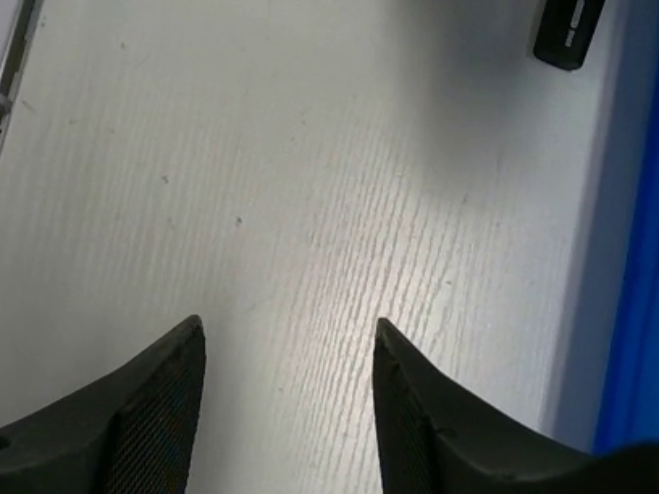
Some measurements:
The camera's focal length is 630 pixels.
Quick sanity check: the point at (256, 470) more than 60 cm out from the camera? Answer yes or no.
No.
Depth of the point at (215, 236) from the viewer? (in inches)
10 in.
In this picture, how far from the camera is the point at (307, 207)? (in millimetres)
272 mm.
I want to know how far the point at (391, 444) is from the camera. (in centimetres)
11 cm.
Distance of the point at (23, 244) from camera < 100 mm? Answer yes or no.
No.
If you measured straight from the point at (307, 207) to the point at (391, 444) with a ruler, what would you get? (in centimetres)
17 cm.
